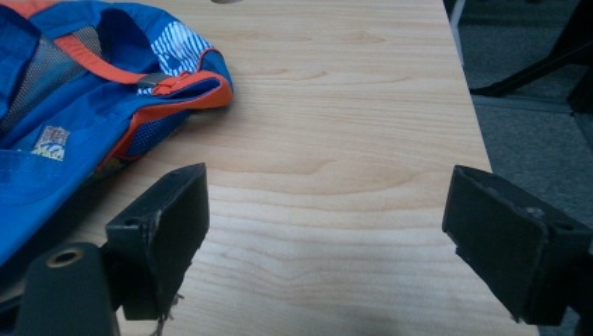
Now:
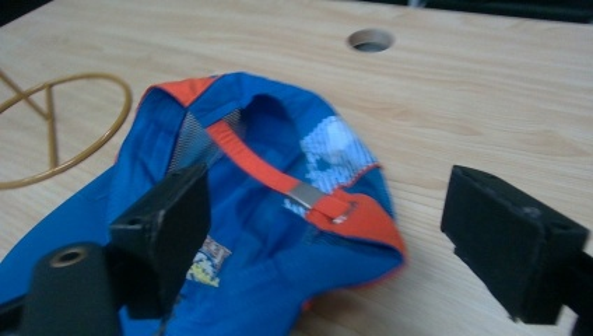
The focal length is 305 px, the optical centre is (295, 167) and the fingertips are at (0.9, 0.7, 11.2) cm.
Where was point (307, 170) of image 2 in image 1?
[159, 70]
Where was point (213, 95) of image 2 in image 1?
[59, 13]
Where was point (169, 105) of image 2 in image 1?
[16, 33]
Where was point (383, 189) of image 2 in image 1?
[223, 67]
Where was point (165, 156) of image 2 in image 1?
[12, 73]
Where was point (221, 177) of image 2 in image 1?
[79, 87]
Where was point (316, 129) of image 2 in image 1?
[162, 33]
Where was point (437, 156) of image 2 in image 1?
[277, 55]
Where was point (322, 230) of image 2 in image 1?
[165, 94]
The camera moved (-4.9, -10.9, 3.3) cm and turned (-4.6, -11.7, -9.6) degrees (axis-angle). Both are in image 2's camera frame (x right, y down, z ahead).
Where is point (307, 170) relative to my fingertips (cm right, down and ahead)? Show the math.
Same point in image 1: (159, 70)
Lens distortion: small
With the camera's turn undone = (159, 70) rotated by (4.6, 11.7, 9.6) degrees = (244, 33)
Shift in y = 33 - 170 = -137 px
Pixels from centre = 33 - 167 = -134 px
Depth = (focal length · move down - pixels from centre · move ahead) / shift = (305 · (-10.9) - (-134) · 3.3) / (-137) = (-3324.5 - (-442.2)) / (-137) = -2882.3 / (-137) = 21.0 cm
Right of the camera = (x - centre x) · depth / focal length = (307 - 295) · 21.0 / 305 = 0.8 cm
Down from the camera = (y - centre y) · depth / focal length = (170 - 167) · 21.0 / 305 = 0.2 cm
From the fingertips = (right, down, depth) - fingertips = (0.8, 0.2, 21.0) - (0.9, 0.7, 11.2) = (-0.1, -0.5, 9.8) cm
If I closed now, would that point be between the fingertips? no
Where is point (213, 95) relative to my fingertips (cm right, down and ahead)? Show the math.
Same point in image 1: (59, 13)
Lens distortion: small
With the camera's turn undone = (59, 13) rotated by (4.6, 11.7, 9.6) degrees = (165, -29)
Shift in y = -29 - 95 = -124 px
Pixels from centre = -29 - 167 = -196 px
Depth = (focal length · move down - pixels from centre · move ahead) / shift = (305 · (-10.9) - (-196) · 3.3) / (-124) = (-3324.5 - (-646.8)) / (-124) = -2677.7 / (-124) = 21.6 cm
Right of the camera = (x - centre x) · depth / focal length = (213 - 295) · 21.6 / 305 = -5.8 cm
Down from the camera = (y - centre y) · depth / focal length = (95 - 167) · 21.6 / 305 = -5.1 cm
From the fingertips = (right, down, depth) - fingertips = (-5.8, -5.1, 21.6) - (0.9, 0.7, 11.2) = (-6.7, -5.8, 10.4) cm
If I closed now, would that point be between the fingertips? no
